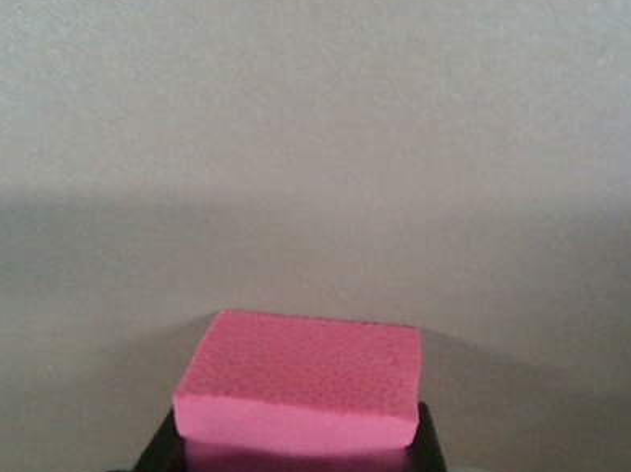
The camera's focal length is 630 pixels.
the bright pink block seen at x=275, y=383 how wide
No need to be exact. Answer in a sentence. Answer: It measures about 5 cm.
